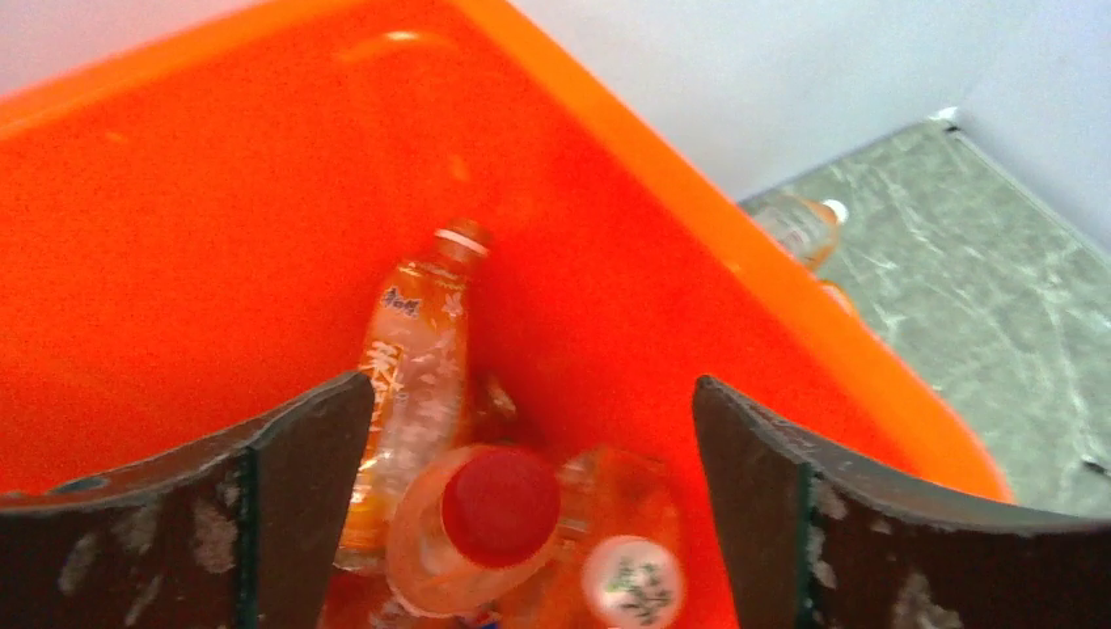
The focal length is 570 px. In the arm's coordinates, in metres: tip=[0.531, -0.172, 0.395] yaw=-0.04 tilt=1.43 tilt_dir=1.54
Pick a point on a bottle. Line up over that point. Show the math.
Bottle: at (414, 347)
Going straight down, the gripper lands at: (552, 572)
Gap right in the image: about -0.071 m
Gap up in the image: about 0.079 m
Image right, in the arm's axes = (cos(yaw), sin(yaw)) = (cos(-0.04), sin(-0.04)) = (0.999, -0.040)
Image up, in the arm's axes = (-sin(yaw), cos(yaw)) = (0.040, 0.999)
Move = gap right * image right + gap up * image up = -0.071 * (0.999, -0.040) + 0.079 * (0.040, 0.999) = (-0.068, 0.082) m
Target = tip + move = (0.531, -0.172) + (-0.068, 0.082) = (0.463, -0.090) m
Distance to move = sqrt((-0.068)^2 + 0.082^2) = 0.107 m
Already lined up (within 0.02 m)? 0.107 >= 0.02, so no
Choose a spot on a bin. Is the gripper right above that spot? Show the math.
Bin: at (233, 167)
Going straight down, the gripper lands at: (552, 572)
Gap right in the image: about -0.134 m
Gap up in the image: about 0.116 m
Image right, in the arm's axes = (cos(yaw), sin(yaw)) = (cos(-0.04), sin(-0.04)) = (0.999, -0.040)
Image up, in the arm's axes = (-sin(yaw), cos(yaw)) = (0.040, 0.999)
Move = gap right * image right + gap up * image up = -0.134 * (0.999, -0.040) + 0.116 * (0.040, 0.999) = (-0.129, 0.121) m
Target = tip + move = (0.531, -0.172) + (-0.129, 0.121) = (0.402, -0.051) m
Distance to move = sqrt((-0.129)^2 + 0.121^2) = 0.177 m
Lined up (within 0.02 m)? 0.177 >= 0.02, so no
